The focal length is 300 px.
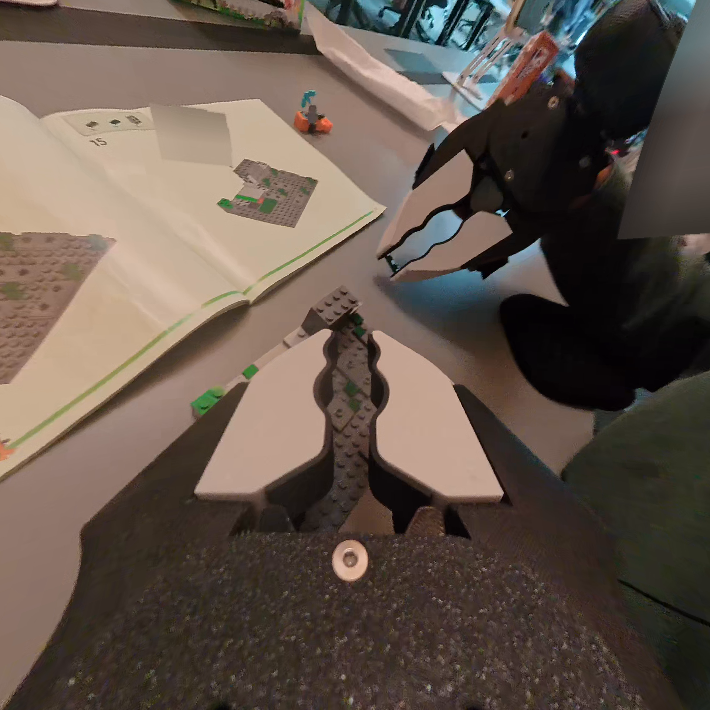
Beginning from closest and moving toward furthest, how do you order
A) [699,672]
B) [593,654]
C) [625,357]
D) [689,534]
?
[593,654] < [699,672] < [689,534] < [625,357]

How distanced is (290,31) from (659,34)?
523mm

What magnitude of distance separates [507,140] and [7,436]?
0.301 m

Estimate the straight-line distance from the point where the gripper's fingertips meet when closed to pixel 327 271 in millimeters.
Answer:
118

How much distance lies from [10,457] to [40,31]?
326 millimetres

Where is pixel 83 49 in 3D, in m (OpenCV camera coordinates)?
(-0.219, -0.246, 0.240)

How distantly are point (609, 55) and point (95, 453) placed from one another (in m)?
0.264

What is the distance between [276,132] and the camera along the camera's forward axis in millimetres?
298

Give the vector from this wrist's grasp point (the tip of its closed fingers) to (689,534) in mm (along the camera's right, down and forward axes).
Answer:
(192, 112, 26)

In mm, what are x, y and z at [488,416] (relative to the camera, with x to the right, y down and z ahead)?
(37, 17, 84)

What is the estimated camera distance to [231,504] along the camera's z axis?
2.40 inches

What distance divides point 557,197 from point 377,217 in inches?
6.44

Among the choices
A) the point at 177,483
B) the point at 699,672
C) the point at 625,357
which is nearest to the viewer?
the point at 177,483

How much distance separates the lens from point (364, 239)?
0.283 meters

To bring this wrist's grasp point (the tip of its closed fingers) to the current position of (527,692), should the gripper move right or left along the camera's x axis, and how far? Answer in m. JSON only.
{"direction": "right", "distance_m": 0.023}

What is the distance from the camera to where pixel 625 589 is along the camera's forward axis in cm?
17.6

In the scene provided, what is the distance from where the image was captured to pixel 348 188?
30.8 centimetres

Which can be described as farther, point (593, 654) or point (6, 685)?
point (6, 685)

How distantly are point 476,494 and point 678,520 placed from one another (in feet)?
0.693

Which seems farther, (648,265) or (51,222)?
(648,265)

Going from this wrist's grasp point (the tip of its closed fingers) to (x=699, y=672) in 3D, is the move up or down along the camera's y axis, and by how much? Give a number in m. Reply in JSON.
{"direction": "down", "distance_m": 0.153}

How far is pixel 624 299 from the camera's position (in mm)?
290

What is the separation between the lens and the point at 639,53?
0.109 m

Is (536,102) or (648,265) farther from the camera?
(648,265)

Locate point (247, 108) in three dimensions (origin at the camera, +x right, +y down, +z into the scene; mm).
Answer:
(-107, -245, 296)

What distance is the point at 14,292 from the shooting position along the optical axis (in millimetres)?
135

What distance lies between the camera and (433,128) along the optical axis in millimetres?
454
